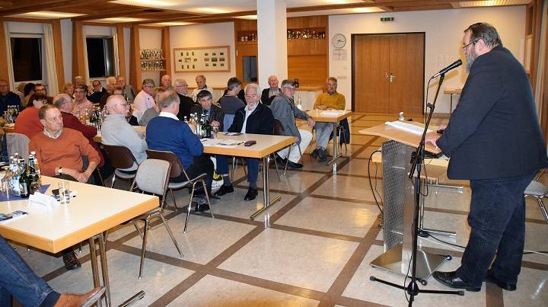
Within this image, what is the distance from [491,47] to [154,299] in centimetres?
263

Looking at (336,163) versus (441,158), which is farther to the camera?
(336,163)

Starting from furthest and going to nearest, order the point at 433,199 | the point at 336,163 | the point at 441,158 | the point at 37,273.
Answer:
the point at 336,163 > the point at 433,199 > the point at 441,158 > the point at 37,273

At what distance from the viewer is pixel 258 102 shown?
18.0 feet

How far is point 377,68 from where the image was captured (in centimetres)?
1267

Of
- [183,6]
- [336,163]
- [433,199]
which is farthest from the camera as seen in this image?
[183,6]

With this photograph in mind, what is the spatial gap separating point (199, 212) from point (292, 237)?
1183mm

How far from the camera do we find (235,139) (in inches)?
193

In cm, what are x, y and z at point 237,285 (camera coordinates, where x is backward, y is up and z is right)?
(-321, -92, -25)

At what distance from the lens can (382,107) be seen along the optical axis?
12852 mm

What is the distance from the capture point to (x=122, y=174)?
464 centimetres

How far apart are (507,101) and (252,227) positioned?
2.50 meters

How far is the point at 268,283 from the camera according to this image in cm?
323

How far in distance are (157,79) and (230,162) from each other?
9.31 metres

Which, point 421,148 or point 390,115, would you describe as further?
point 390,115

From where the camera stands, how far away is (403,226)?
3611 mm

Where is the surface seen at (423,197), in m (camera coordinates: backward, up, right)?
(-4.17, -0.40, 1.35)

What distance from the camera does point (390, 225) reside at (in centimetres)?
358

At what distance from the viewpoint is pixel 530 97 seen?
2.67 m

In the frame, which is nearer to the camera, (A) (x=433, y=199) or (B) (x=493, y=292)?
(B) (x=493, y=292)

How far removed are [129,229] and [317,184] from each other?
236cm

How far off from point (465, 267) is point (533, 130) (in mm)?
962

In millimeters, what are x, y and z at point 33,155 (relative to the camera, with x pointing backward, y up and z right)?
(-3133, -10, -1633)
